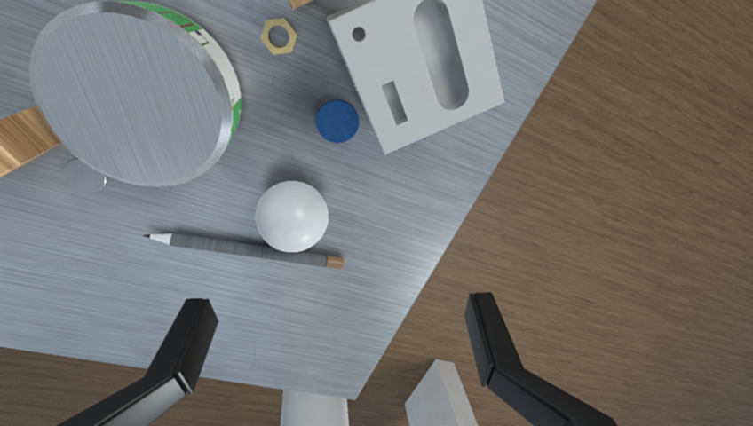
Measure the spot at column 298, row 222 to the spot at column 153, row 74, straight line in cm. About 9.6 cm.
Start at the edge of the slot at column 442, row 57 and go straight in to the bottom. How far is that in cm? About 1.0 cm.
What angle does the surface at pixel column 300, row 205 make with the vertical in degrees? About 41 degrees.
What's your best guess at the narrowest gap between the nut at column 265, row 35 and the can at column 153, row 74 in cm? About 2.0 cm.
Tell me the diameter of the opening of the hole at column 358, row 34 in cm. About 0.6 cm.
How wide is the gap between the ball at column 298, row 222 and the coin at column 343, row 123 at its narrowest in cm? About 2.9 cm.
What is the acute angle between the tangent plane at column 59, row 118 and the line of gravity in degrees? About 90 degrees.
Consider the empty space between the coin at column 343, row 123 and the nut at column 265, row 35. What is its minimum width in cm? About 3.2 cm.
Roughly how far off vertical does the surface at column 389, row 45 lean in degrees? About 90 degrees.
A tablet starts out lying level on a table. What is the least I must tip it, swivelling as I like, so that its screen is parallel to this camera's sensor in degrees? About 30 degrees.
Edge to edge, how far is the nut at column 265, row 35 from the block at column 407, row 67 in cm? About 1.7 cm.
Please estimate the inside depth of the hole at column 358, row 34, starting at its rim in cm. About 0.6 cm.
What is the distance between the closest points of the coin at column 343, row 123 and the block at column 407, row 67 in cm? About 0.5 cm.
